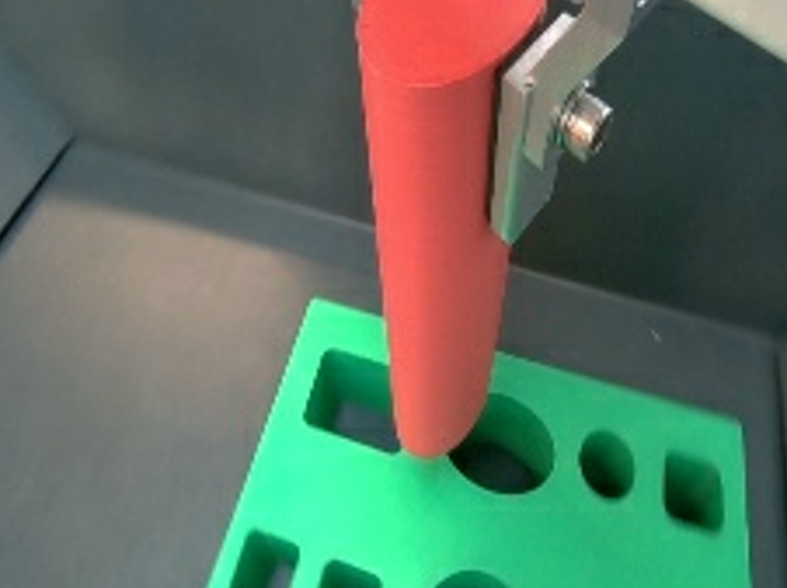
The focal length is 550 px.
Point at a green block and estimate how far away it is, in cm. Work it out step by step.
Location: (618, 537)
Edges: (242, 504), (743, 504)
Apparent span = 743 - 242 = 501 px
Physical span ~ 23.6 cm
Depth = focal length * physical span / apparent span = 550 * 23.6 / 501 = 25.9 cm
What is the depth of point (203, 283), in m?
0.377
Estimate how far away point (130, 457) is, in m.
0.321
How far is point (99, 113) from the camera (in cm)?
41.5
